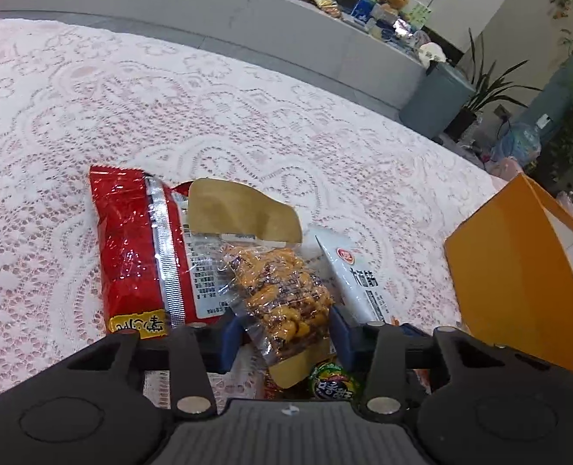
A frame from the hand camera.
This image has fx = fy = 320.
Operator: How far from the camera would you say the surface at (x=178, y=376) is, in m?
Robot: 0.071
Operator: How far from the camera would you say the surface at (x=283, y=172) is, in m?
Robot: 0.263
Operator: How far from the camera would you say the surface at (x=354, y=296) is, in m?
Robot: 0.166
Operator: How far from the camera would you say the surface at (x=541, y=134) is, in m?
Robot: 1.741
